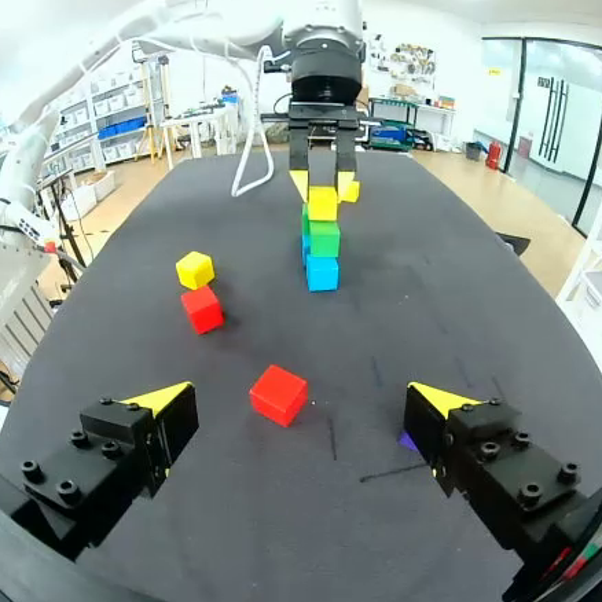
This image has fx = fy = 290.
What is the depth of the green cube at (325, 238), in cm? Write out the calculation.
True size ≈ 3.7 cm
Opposite edges: (325, 221), (325, 256)
Apparent size = 256 − 221 = 35 px
Depth = focal length × true size / apparent size = 290 × 3.7 / 35 = 30.7 cm
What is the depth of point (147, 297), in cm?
30.4
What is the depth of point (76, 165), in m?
3.56
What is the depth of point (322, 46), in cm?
22.0
